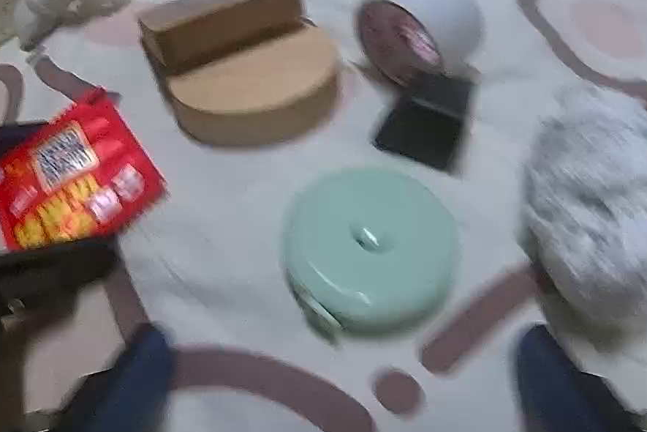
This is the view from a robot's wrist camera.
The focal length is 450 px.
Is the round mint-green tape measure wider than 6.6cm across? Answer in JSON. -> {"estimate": false}
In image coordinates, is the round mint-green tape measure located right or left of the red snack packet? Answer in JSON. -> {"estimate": "right"}
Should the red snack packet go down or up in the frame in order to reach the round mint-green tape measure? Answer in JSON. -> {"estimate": "down"}
